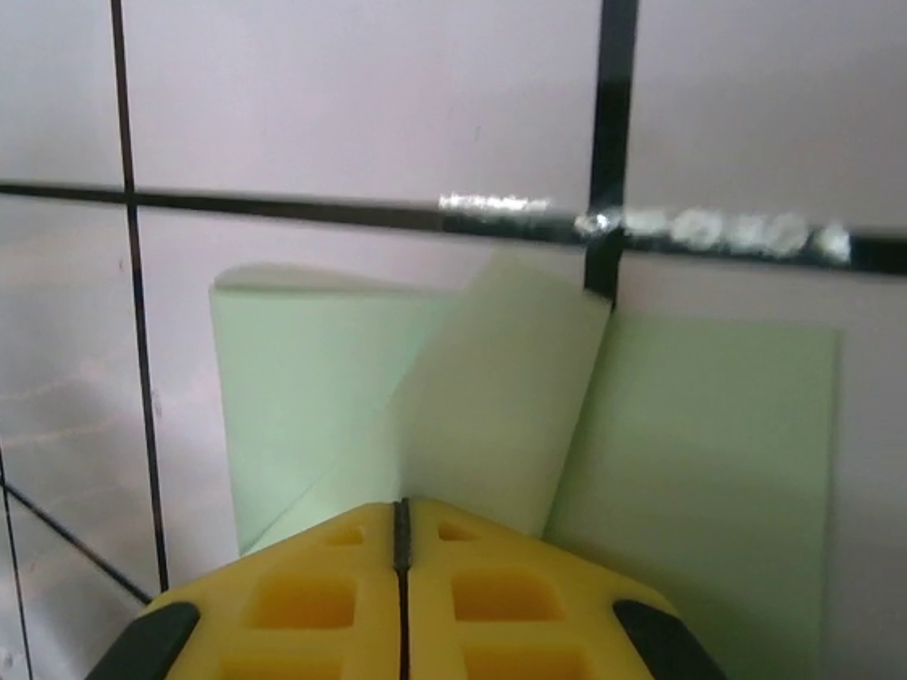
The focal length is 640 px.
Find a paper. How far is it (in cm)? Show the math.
Position in the image: (693, 488)
Edge pixels: (560, 489), (826, 505)
Size in the image = √((826 - 560)² + (505 - 489)²) = 266 px
True size ≈ 2.7 cm
Depth = focal length · true size / size in the image = 640 · 2.7 / 266 = 6.5 cm
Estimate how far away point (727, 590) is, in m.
0.07
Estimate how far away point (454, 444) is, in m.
0.09
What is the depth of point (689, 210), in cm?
6.4
